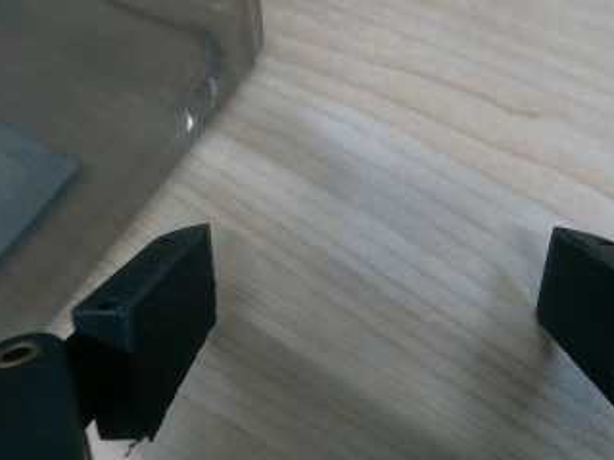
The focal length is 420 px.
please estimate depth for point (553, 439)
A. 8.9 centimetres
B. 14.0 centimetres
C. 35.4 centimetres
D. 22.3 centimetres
A.
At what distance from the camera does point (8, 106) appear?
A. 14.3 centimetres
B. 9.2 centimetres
A.
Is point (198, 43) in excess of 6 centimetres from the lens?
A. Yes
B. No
A.
